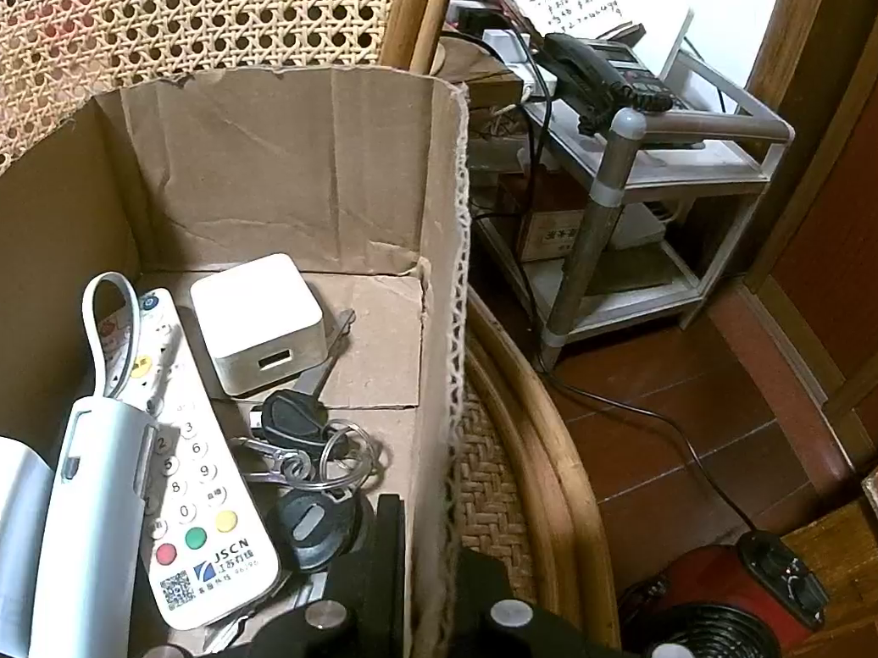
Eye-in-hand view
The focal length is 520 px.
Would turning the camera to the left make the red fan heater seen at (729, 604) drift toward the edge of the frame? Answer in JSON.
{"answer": "yes"}
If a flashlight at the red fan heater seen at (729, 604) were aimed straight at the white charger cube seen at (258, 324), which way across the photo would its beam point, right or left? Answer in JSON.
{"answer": "left"}
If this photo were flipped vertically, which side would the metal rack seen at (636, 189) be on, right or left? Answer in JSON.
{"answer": "right"}
